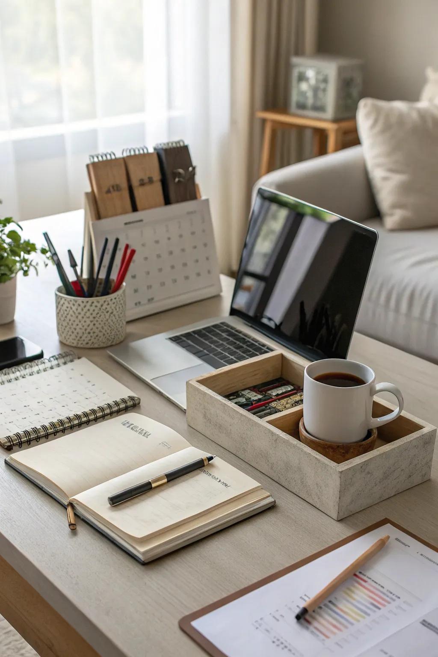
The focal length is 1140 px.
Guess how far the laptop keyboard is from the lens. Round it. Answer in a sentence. The z-distance from the camera to the laptop keyboard is 145 cm.
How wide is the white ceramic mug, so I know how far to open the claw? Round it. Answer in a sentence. To grasp the white ceramic mug, the gripper must open about 10 cm.
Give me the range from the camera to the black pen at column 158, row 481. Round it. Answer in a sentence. Looking through the camera, the black pen at column 158, row 481 is about 114 cm away.
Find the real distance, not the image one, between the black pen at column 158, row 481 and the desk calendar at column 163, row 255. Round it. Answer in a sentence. A straight line from the black pen at column 158, row 481 to the desk calendar at column 163, row 255 would be 50 cm long.
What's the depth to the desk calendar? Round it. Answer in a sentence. As far as I can tell, the desk calendar is 157 cm from the camera.
